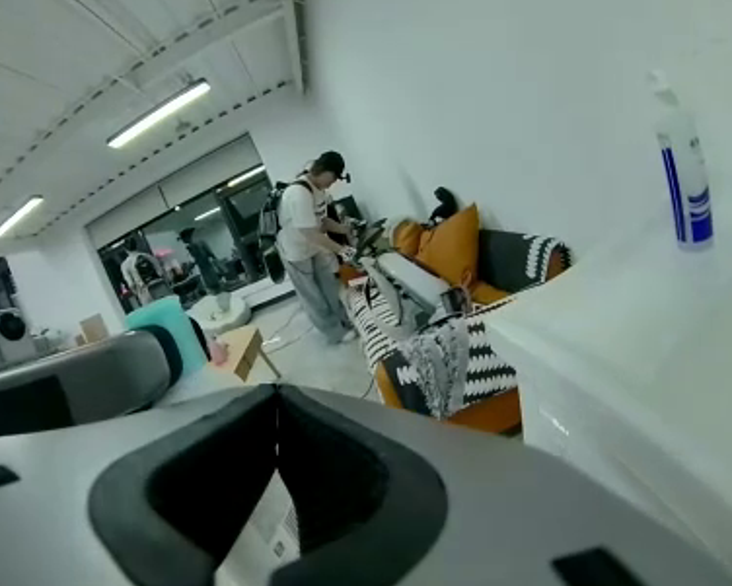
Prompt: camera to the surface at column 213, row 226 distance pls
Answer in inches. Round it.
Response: 142 in.

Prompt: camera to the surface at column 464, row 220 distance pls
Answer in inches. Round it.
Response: 49 in.

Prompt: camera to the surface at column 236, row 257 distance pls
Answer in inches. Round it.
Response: 149 in.

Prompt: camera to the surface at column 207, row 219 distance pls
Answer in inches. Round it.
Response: 140 in.

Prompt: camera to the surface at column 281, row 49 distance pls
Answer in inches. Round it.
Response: 93 in.

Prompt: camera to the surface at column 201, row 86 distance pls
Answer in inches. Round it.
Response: 72 in.

